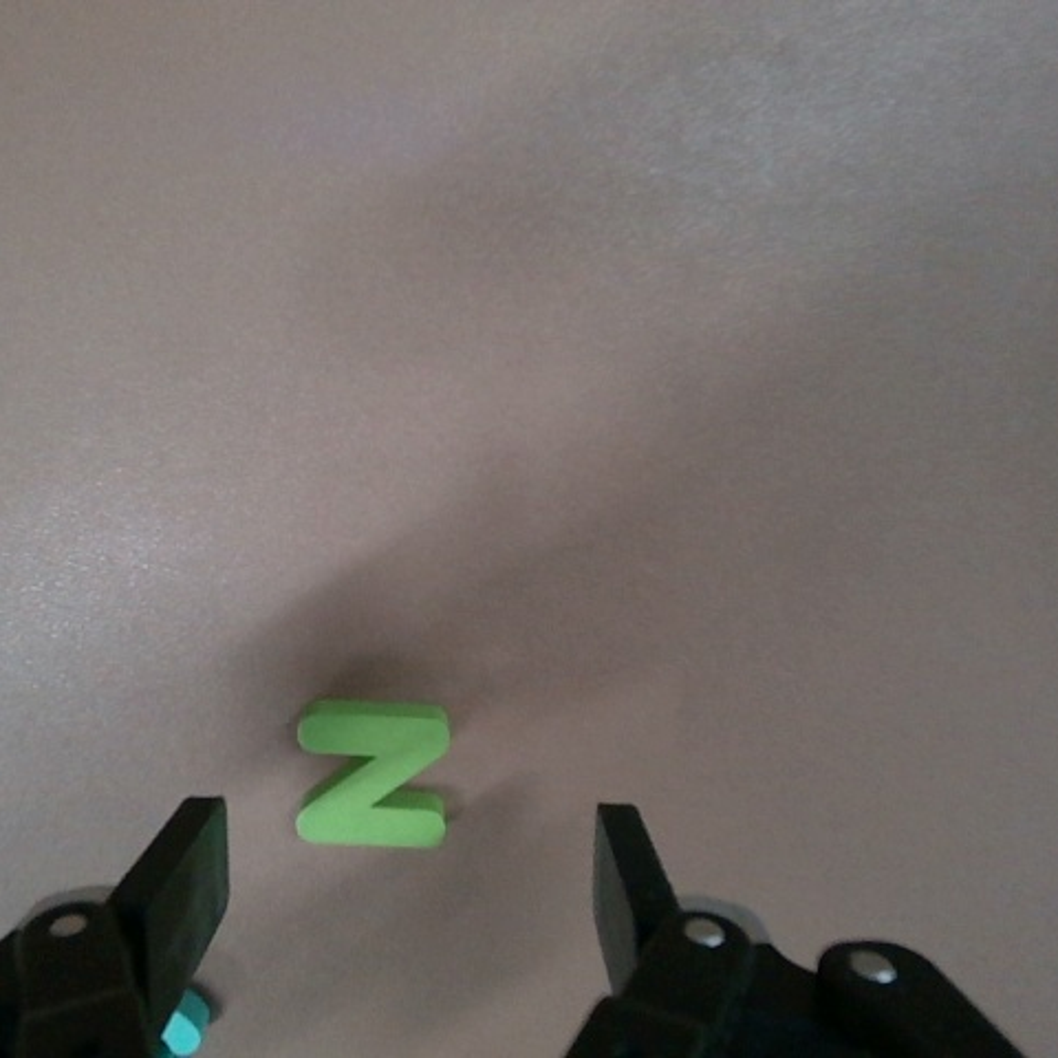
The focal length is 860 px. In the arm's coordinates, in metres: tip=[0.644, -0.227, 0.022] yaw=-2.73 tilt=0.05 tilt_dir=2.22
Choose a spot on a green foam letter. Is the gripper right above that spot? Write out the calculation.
Green foam letter: pixel (360, 805)
Going straight down, the gripper lands at: (414, 815)
Gap right in the picture ~ -0.011 m
Gap up in the picture ~ 0.003 m
Picture right, in the arm's axes = (cos(yaw), sin(yaw)) = (cos(-2.73), sin(-2.73)) = (-0.916, -0.400)
Picture up, in the arm's axes = (-sin(yaw), cos(yaw)) = (0.400, -0.916)
Move = gap right * picture right + gap up * picture up = -0.011 * (-0.916, -0.400) + 0.003 * (0.400, -0.916) = (0.011, 0.002) m
New position = tip + move = (0.644, -0.227) + (0.011, 0.002) = (0.655, -0.225) m
Length of the move = sqrt(0.011**2 + 0.002**2) = 0.011 m
Lined up (within 0.02 m)? 0.011 < 0.02, so yes
